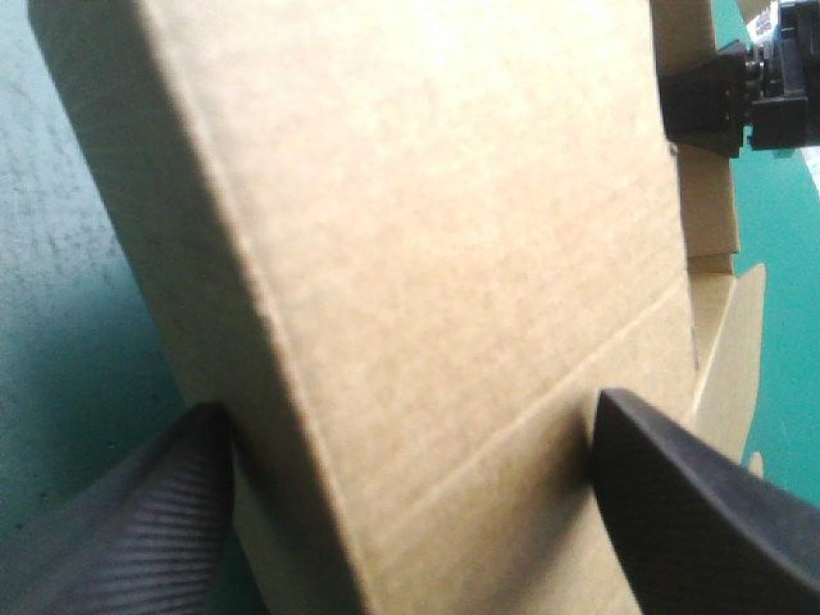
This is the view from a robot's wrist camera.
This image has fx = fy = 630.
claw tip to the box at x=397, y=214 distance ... 0.048 m.
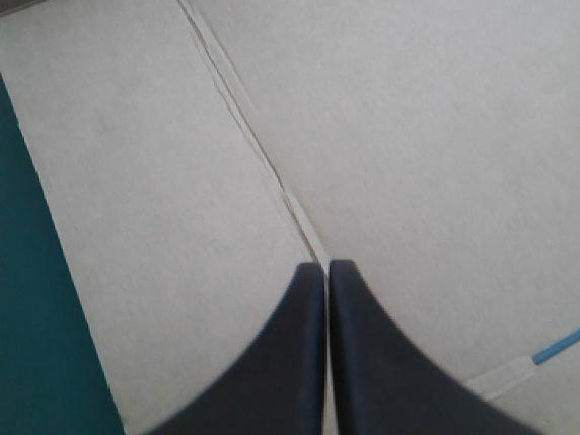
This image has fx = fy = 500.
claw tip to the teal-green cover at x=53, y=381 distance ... 0.178 m.
